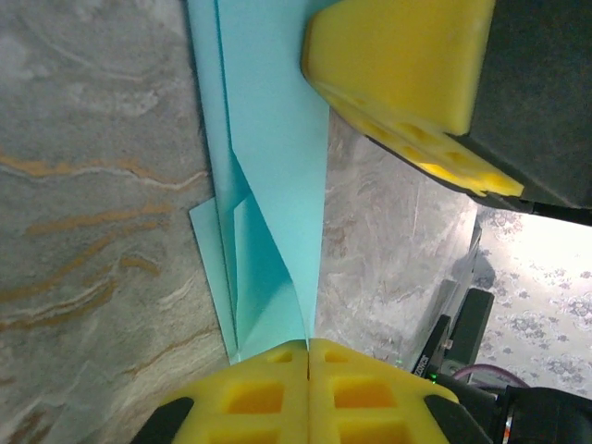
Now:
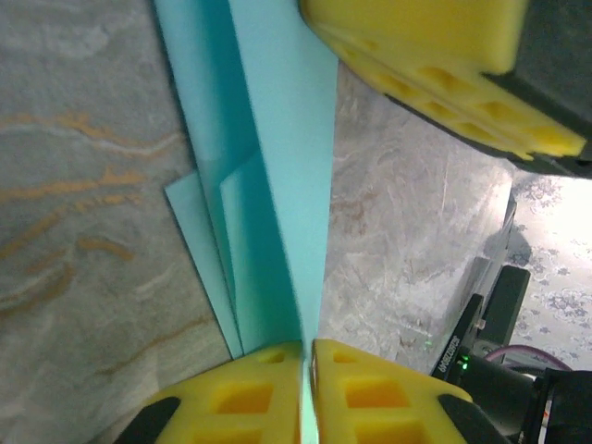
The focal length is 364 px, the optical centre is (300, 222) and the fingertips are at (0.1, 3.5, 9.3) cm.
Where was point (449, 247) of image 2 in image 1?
[419, 270]
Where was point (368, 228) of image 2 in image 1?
[348, 252]
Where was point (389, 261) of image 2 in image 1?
[365, 281]
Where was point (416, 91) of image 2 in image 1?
[393, 136]
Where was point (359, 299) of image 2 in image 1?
[338, 315]
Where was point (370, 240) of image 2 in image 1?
[349, 262]
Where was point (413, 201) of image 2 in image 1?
[387, 227]
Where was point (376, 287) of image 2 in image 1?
[353, 305]
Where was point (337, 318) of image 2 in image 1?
[318, 332]
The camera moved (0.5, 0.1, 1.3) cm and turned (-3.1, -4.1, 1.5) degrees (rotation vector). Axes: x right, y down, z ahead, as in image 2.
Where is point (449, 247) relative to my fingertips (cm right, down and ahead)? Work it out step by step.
In image 1: (419, 270)
Lens distortion: small
Corrected for the turn = (419, 270) rotated by (3.1, 4.1, -1.5) degrees = (449, 248)
Shift in y = 248 - 247 = 1 px, too small to triangulate
Depth: about 23.1 cm
Right of the camera = (x - centre x) * depth / focal length = (449 - 300) * 23.1 / 364 = 9.5 cm
Down from the camera = (y - centre y) * depth / focal length = (247 - 222) * 23.1 / 364 = 1.6 cm
From the fingertips = (right, down, depth) - fingertips = (9.5, 1.6, 23.1) - (0.1, 3.5, 9.3) = (9.4, -1.9, 13.8) cm
If I closed now, would that point be between the fingertips? no
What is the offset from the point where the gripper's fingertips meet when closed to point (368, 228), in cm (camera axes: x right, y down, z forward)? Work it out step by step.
In image 1: (348, 252)
Lens distortion: small
Corrected for the turn = (348, 252) rotated by (3.1, 4.1, -1.5) degrees = (375, 231)
Shift in x = 375 - 368 = 7 px, too small to triangulate
Depth: about 12.4 cm
Right of the camera = (x - centre x) * depth / focal length = (368 - 300) * 12.4 / 364 = 2.3 cm
Down from the camera = (y - centre y) * depth / focal length = (228 - 222) * 12.4 / 364 = 0.2 cm
From the fingertips = (right, down, depth) - fingertips = (2.3, 0.2, 12.4) - (0.1, 3.5, 9.3) = (2.2, -3.3, 3.1) cm
If I closed now, would that point be between the fingertips? no
